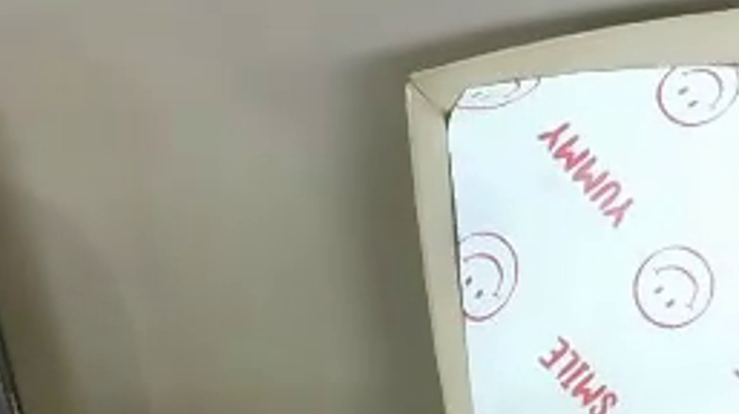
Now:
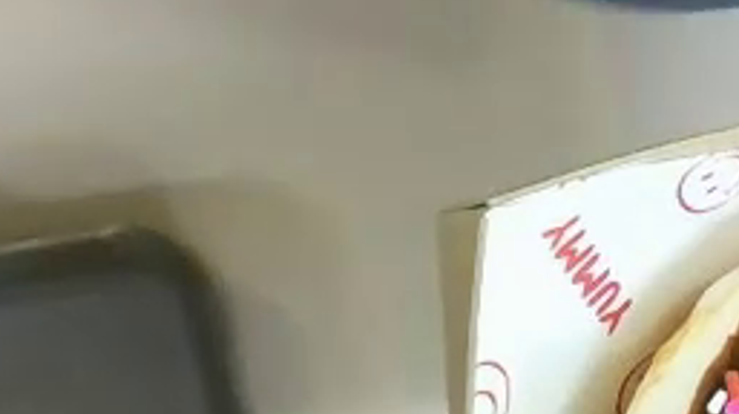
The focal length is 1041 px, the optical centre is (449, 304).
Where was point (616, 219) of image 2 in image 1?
moved
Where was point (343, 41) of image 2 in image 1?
out of view
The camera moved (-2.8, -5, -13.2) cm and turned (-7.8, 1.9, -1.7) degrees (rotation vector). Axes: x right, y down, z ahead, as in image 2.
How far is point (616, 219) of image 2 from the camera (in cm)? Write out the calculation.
In image 1: it moved, so can't triangulate
Depth ≈ 14.1 cm
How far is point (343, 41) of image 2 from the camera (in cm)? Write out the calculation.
In image 1: out of view, so can't triangulate
Depth ≈ 30.5 cm
